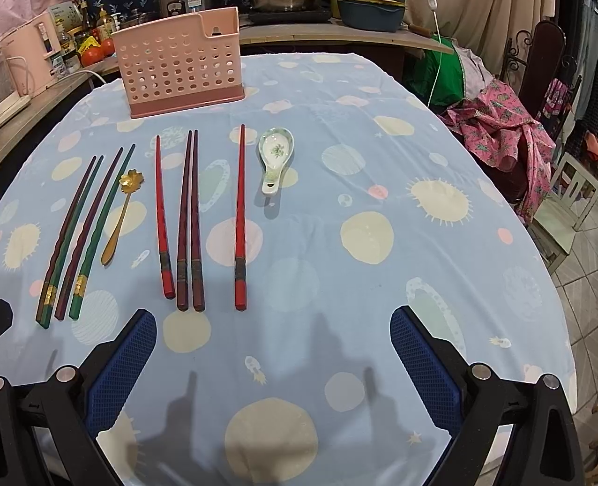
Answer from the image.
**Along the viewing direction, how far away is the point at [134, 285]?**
19.6 centimetres

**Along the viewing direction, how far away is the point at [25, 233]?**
22.4 centimetres

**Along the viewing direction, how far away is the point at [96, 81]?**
57.3 centimetres

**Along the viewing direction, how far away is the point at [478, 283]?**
20.1 centimetres

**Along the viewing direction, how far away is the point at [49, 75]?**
50.6 centimetres

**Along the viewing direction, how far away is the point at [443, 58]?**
75.9 centimetres

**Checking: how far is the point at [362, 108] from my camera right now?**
36.9 centimetres

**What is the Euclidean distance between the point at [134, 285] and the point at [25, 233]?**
19.6 centimetres

